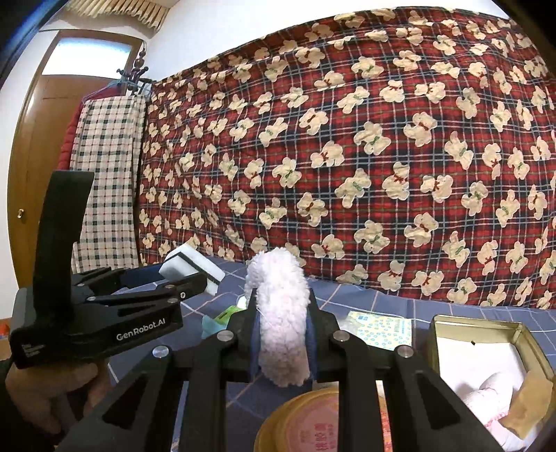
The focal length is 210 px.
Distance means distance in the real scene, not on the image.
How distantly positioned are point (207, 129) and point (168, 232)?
46.0 cm

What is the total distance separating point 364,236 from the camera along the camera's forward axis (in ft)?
1.423

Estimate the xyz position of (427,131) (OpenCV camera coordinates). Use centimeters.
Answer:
(29.5, -21.6, 31.4)

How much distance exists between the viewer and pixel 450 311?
1.049 ft

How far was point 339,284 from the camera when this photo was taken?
1.550 ft

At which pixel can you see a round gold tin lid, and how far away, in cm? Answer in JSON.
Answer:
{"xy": [306, 417], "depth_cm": 11.4}

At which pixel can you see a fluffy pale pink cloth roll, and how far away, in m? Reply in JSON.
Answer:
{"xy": [281, 313], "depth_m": 0.093}

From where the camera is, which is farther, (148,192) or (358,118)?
(148,192)

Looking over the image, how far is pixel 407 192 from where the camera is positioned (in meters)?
0.370

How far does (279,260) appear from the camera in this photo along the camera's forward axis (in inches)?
4.67

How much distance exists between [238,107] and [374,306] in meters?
0.632

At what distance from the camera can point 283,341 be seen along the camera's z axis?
95 mm

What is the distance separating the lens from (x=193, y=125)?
62.6 centimetres

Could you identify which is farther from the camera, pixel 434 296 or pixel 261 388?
pixel 434 296

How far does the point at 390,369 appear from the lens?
0.062 metres

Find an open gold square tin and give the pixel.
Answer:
(487, 351)

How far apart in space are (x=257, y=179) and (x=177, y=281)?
0.416 m

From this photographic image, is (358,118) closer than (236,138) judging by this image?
Yes

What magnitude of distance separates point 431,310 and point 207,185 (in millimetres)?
675

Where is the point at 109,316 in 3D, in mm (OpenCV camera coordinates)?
(-93, 42, 82)
